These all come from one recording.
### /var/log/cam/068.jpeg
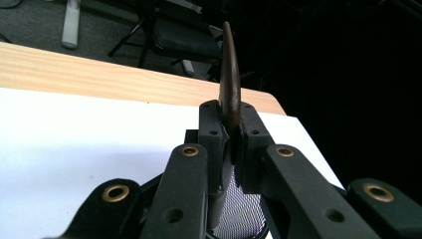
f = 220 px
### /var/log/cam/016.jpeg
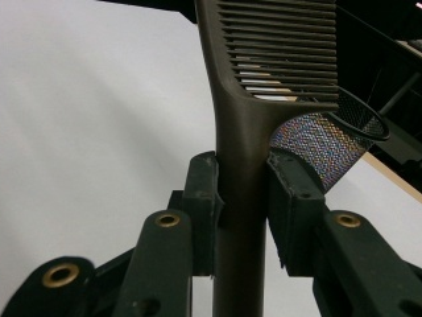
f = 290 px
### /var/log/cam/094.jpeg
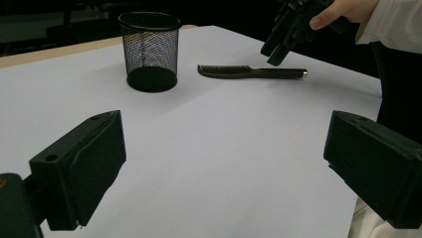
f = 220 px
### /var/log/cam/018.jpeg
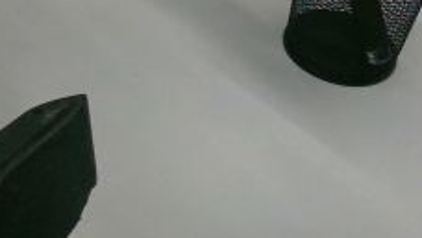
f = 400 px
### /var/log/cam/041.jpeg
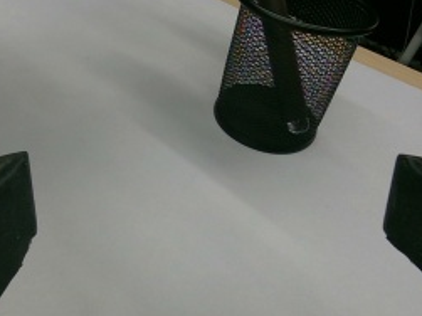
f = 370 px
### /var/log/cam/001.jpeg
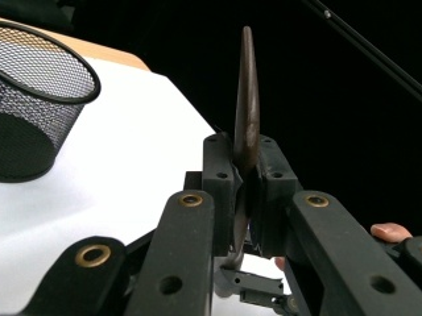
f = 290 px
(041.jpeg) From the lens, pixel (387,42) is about 1.782 m away.
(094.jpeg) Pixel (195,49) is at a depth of 0.507 m.
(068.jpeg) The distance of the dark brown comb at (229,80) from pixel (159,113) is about 0.242 m.
